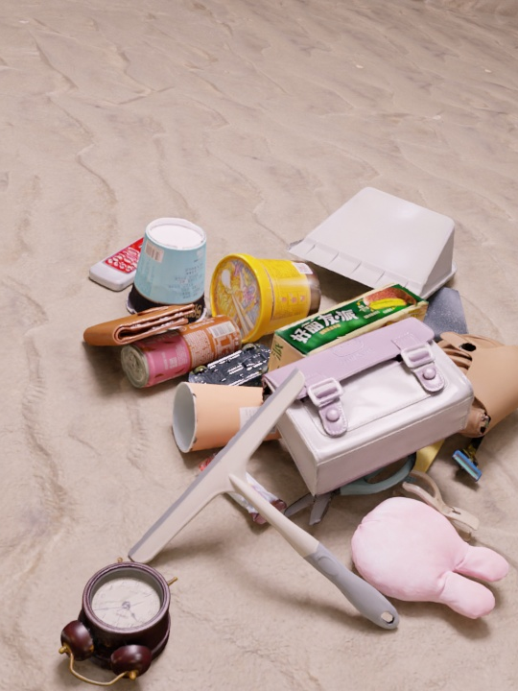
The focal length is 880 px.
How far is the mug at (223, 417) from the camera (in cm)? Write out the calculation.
Edge pixels: (172, 401), (263, 401)
True span: about 10.3 cm
Apparent span = 263 - 172 = 91 px
Distance from the camera = focal length * true span / apparent span = 880 * 10.3 / 91 = 99.6 cm
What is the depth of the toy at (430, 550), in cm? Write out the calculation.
Edge pixels: (360, 521), (493, 609)
True span: about 16.5 cm
Apparent span = sqrt((493 - 360)^2 + (609 - 521)^2) = 159 px
Distance from the camera = focal length * true span / apparent span = 880 * 16.5 / 159 = 91.3 cm
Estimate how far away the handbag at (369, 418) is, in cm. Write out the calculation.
Edge pixels: (282, 441), (452, 360)
True span: about 20.8 cm
Apparent span = sqrt((452 - 282)^2 + (441 - 360)^2) = 188 px
Distance from the camera = focal length * true span / apparent span = 880 * 20.8 / 188 = 97.4 cm
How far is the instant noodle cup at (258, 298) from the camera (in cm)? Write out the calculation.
Edge pixels: (209, 298), (320, 298)
True span: about 15.1 cm
Apparent span = 320 - 209 = 111 px
Distance from the camera = focal length * true span / apparent span = 880 * 15.1 / 111 = 119.7 cm
